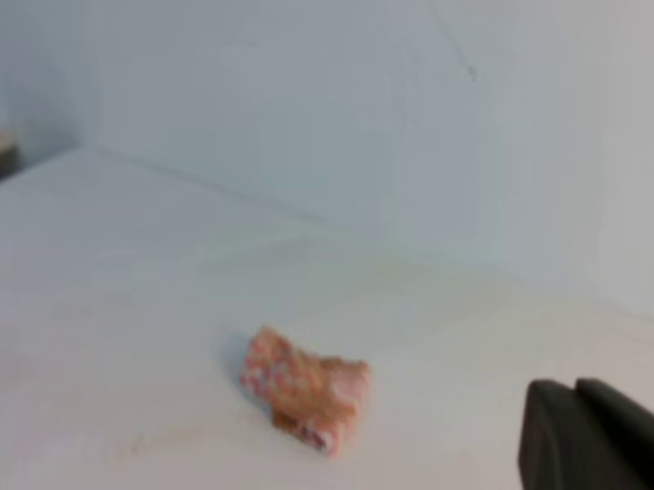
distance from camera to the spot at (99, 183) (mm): 690
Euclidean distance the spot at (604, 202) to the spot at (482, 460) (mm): 279
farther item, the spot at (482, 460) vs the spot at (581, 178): spot at (581, 178)
